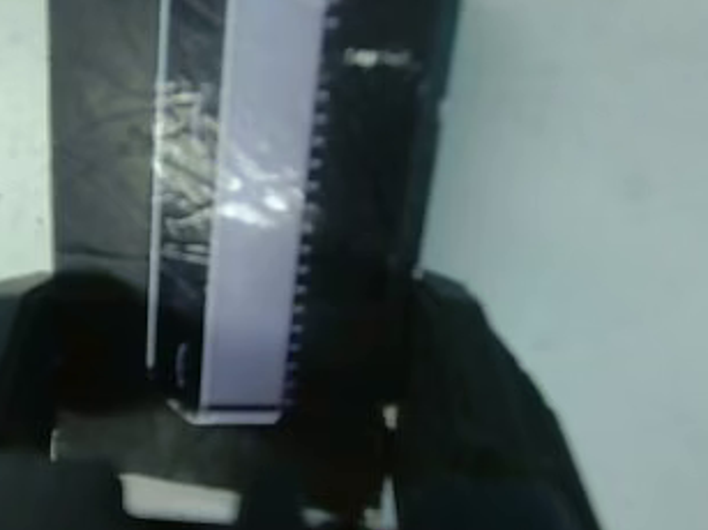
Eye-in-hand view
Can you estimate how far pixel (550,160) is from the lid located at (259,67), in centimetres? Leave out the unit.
8.7

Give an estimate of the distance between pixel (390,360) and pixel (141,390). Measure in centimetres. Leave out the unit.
3.9

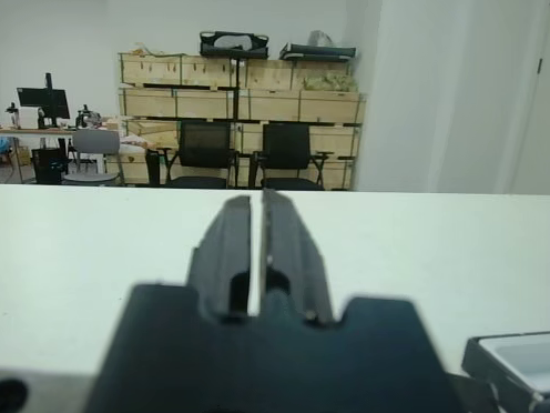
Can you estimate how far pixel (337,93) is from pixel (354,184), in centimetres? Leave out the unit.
80.9

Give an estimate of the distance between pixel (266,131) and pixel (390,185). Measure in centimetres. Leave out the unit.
116.3

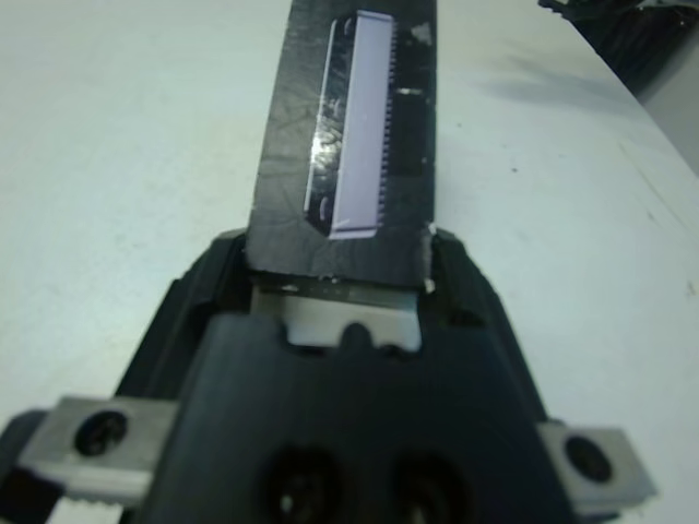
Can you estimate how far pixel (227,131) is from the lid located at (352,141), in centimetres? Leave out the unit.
9.7

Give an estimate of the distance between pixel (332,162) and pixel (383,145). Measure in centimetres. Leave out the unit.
1.8

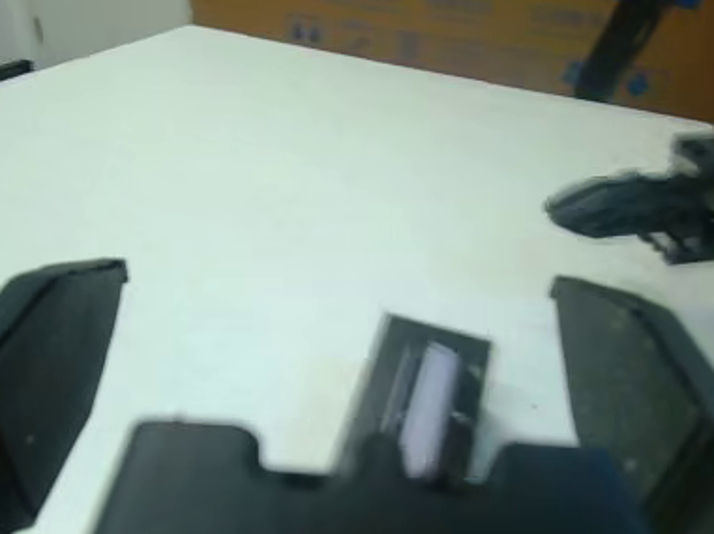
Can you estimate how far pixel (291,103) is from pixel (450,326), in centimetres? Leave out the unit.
45.1

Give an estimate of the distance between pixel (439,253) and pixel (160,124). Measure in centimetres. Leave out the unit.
36.3

